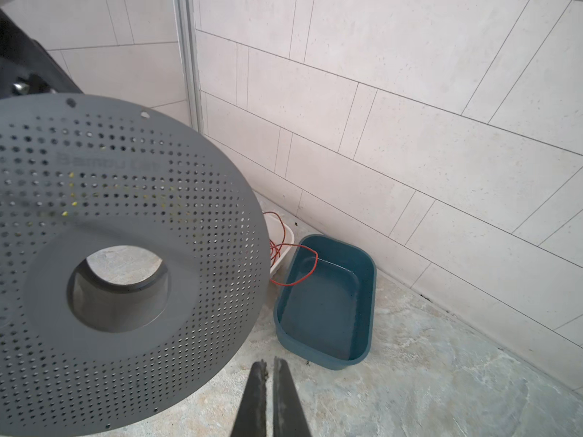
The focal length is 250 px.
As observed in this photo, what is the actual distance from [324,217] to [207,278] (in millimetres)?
523

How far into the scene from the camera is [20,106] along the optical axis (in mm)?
101

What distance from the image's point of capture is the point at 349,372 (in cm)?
41.8

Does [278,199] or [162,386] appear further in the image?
[278,199]

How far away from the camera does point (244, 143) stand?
0.714 m

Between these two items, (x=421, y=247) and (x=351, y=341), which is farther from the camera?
(x=421, y=247)

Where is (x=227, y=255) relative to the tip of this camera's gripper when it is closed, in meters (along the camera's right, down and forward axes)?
(-0.036, -0.032, 0.078)

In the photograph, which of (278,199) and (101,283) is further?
(278,199)

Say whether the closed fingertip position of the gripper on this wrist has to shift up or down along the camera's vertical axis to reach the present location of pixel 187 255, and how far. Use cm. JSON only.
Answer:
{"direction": "up", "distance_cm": 3.4}

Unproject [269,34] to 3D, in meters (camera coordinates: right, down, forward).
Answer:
(-0.050, -0.357, 0.535)

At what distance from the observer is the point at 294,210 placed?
2.342 ft

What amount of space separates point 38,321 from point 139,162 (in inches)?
3.81

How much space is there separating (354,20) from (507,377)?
0.649 m

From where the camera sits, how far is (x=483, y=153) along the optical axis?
42.3 centimetres

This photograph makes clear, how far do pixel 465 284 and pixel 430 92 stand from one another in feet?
1.165

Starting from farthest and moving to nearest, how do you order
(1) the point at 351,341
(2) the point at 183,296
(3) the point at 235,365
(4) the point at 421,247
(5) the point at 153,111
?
(4) the point at 421,247 > (1) the point at 351,341 > (3) the point at 235,365 > (2) the point at 183,296 > (5) the point at 153,111

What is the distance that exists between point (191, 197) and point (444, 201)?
1.578 feet

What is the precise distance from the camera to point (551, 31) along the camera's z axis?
339 mm

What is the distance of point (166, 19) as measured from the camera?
1.971 feet

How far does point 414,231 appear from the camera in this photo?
541 millimetres

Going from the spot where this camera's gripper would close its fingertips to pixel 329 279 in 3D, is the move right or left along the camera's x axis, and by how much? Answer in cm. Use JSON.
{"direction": "right", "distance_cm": 9.2}

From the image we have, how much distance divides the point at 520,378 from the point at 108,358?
0.657 meters

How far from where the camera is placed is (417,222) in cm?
53.0

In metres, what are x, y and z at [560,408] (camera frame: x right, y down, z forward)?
(0.463, 0.307, 0.445)

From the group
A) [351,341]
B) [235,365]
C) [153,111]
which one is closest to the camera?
[153,111]

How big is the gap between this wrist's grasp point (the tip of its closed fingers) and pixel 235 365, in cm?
35.8

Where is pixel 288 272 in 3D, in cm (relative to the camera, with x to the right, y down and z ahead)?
(-0.9, 10.0, 46.6)
